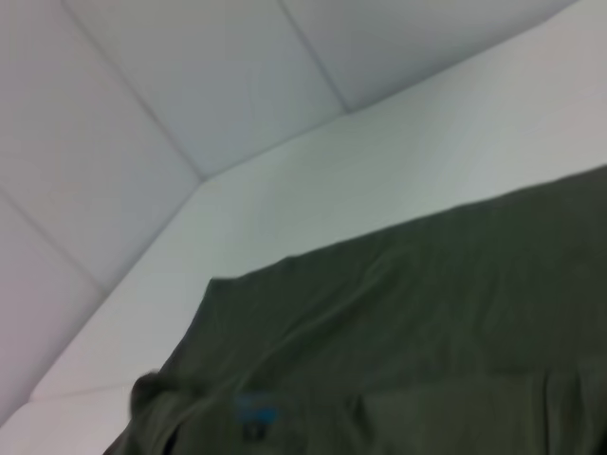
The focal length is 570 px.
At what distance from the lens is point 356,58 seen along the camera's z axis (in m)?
0.967

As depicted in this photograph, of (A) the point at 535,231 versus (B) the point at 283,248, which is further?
(B) the point at 283,248

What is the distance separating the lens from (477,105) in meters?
0.755

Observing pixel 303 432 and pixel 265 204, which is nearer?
pixel 303 432

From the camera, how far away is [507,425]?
1.115ft

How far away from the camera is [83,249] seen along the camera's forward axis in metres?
1.035

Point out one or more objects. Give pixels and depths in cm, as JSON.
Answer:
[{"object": "shirt", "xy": [427, 314], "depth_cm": 46.9}]

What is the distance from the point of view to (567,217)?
1.522 ft

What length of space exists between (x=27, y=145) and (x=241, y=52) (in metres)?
0.399

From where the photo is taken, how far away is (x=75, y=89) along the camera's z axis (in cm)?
107.6

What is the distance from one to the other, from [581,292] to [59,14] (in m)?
1.039

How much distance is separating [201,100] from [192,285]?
432 millimetres

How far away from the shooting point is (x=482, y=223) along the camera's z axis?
528mm

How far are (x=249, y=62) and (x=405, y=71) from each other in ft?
0.917

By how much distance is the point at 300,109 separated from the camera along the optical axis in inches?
41.81

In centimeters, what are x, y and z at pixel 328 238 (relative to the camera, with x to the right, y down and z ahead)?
(2.5, 0.9, 70.0)

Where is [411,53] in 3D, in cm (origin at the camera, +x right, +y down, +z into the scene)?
(16.6, -28.7, 93.3)

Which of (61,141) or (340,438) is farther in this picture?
(61,141)
